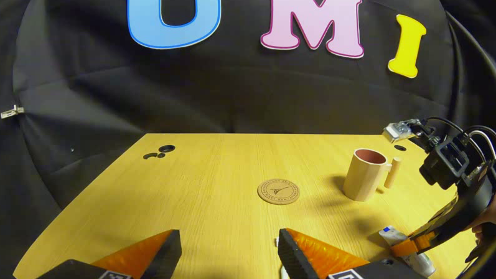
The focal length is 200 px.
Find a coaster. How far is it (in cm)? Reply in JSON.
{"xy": [277, 190], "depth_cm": 41.8}
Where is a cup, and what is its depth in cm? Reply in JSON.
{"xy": [369, 167], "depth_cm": 31.3}
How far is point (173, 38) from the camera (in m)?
0.489
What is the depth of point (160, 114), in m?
0.663
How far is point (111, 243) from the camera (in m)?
0.261
